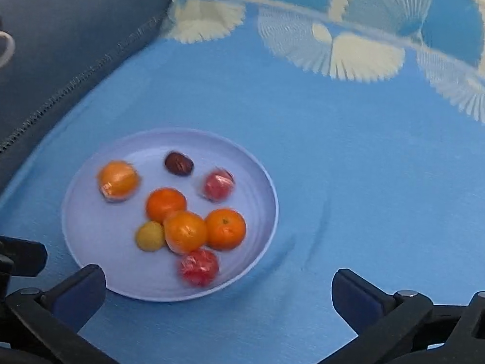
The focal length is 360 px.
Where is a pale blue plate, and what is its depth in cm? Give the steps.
Location: (99, 231)
Opposite edges: (62, 215), (277, 215)
Apparent size = 277 - 62 = 215 px
Actual size: about 19.8 cm
Distance = focal length * actual size / apparent size = 360 * 19.8 / 215 = 33.2 cm
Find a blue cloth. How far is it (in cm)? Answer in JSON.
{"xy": [393, 187], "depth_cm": 37.3}
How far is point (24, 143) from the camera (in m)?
0.369
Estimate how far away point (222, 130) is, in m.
0.436
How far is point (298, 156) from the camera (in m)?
0.406
